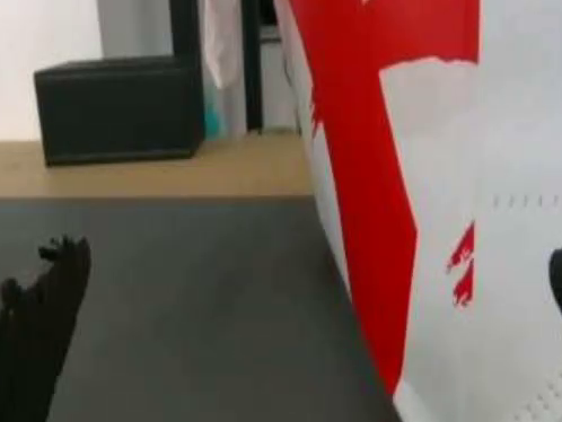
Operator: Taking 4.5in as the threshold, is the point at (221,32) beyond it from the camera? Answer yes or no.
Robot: Yes.
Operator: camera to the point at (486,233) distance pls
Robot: About 0.195m.
